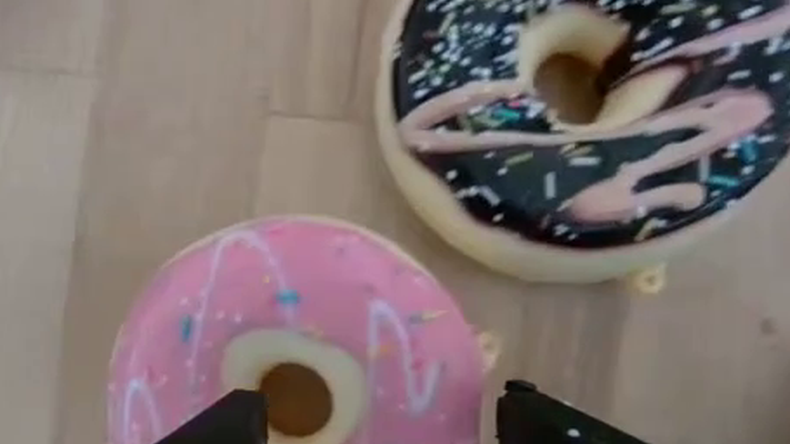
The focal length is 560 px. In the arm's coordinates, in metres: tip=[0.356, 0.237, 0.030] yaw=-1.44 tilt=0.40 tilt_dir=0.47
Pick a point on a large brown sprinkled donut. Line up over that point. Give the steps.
Large brown sprinkled donut: pixel (570, 170)
Going straight down, the gripper lands at: (382, 402)
Gap right in the picture ≈ 0.035 m
Gap up in the picture ≈ 0.044 m
Picture right, in the arm's axes = (cos(yaw), sin(yaw)) = (cos(-1.44), sin(-1.44)) = (0.130, -0.991)
Picture up, in the arm's axes = (-sin(yaw), cos(yaw)) = (0.991, 0.130)
Move = gap right × picture right + gap up × picture up = 0.035 × (0.130, -0.991) + 0.044 × (0.991, 0.130) = (0.048, -0.029) m
Target = tip + move = (0.356, 0.237) + (0.048, -0.029) = (0.404, 0.208) m
Distance to move = √(0.048² + (-0.029)²) = 0.056 m
Lined up already (within 0.02 m)? 0.056 ≥ 0.02, so no
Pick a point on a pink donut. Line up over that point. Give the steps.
Pink donut: pixel (296, 292)
Going straight down, the gripper lands at: (382, 402)
Gap right in the picture ≈ -0.016 m
Gap up in the picture ≈ 0.021 m
Picture right, in the arm's axes = (cos(yaw), sin(yaw)) = (cos(-1.44), sin(-1.44)) = (0.130, -0.991)
Picture up, in the arm's axes = (-sin(yaw), cos(yaw)) = (0.991, 0.130)
Move = gap right × picture right + gap up × picture up = -0.016 × (0.130, -0.991) + 0.021 × (0.991, 0.130) = (0.019, 0.019) m
Target = tip + move = (0.356, 0.237) + (0.019, 0.019) = (0.375, 0.256) m
Distance to move = √(0.019² + 0.019²) = 0.027 m
Lined up already (within 0.02 m)? 0.027 ≥ 0.02, so no
